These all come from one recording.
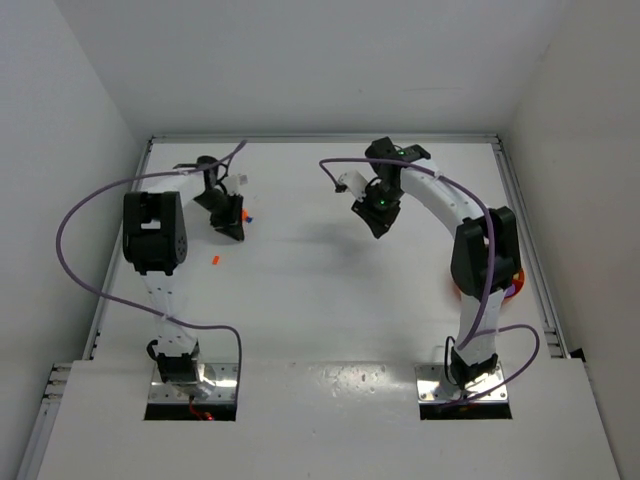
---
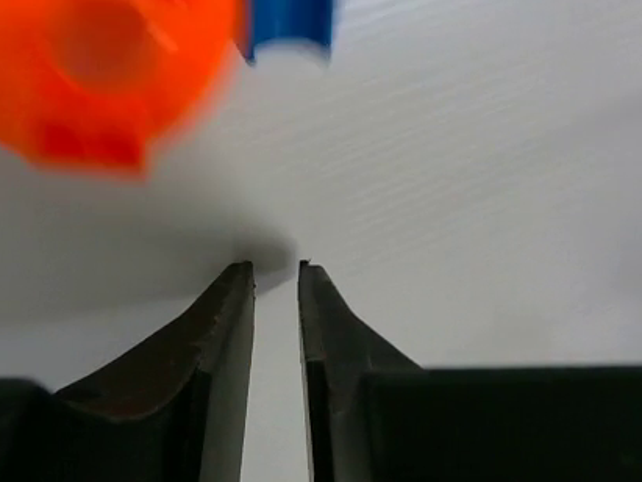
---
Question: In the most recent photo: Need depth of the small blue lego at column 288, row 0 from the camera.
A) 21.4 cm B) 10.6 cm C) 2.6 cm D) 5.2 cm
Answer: B)

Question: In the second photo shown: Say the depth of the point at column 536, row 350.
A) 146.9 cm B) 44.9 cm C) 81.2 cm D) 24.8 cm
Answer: D)

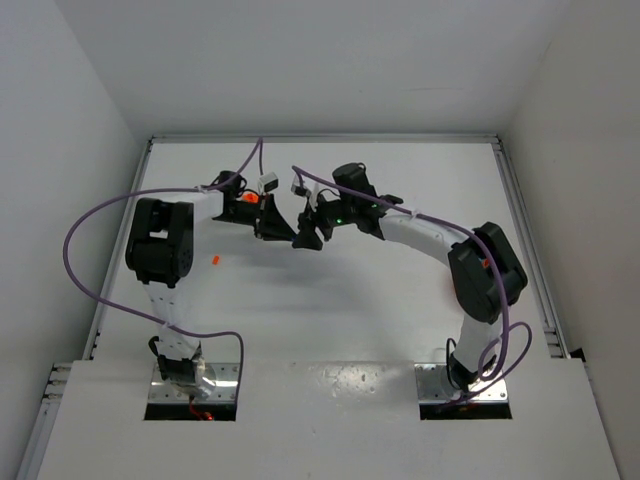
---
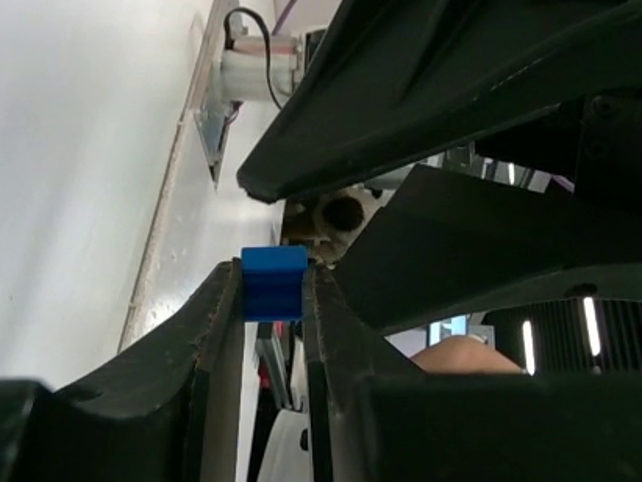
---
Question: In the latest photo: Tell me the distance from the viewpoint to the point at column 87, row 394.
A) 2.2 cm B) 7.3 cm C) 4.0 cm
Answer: B)

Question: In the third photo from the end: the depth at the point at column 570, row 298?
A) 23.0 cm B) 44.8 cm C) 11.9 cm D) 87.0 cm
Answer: A)

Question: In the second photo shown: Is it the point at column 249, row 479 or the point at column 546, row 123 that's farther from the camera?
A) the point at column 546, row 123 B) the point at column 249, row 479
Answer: B)

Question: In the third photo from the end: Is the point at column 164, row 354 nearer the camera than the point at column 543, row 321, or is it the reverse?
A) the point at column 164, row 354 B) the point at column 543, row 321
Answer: A)

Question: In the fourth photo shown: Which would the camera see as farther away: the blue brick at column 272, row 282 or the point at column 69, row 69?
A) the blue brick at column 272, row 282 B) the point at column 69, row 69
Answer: B)

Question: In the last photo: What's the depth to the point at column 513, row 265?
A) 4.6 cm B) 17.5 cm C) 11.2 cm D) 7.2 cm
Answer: B)

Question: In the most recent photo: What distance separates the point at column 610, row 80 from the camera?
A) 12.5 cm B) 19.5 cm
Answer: A)

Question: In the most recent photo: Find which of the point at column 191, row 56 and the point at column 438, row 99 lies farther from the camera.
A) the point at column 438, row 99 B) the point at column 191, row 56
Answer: B)

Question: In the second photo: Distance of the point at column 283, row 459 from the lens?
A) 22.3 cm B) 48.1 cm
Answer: A)

